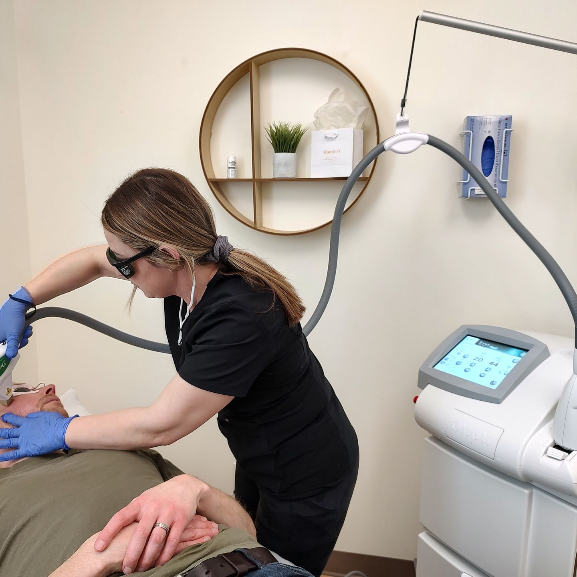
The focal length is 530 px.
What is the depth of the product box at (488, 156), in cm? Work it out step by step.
Endpoints: (485, 116), (484, 196)
Real size ≈ 24.4 cm
Apparent size = √((485 - 484)² + (196 - 116)²) = 80 px
Depth = focal length · real size / apparent size = 530 · 24.4 / 80 = 161.7 cm
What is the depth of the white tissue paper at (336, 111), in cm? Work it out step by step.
Endpoints: (313, 113), (366, 113)
Real size ≈ 17.0 cm
Apparent size = 366 - 313 = 53 px
Depth = focal length · real size / apparent size = 530 · 17.0 / 53 = 170.0 cm
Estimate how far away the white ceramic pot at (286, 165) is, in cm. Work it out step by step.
Endpoints: (284, 152), (284, 177)
Real size ≈ 8.5 cm
Apparent size = 177 - 152 = 25 px
Depth = focal length · real size / apparent size = 530 · 8.5 / 25 = 180.2 cm
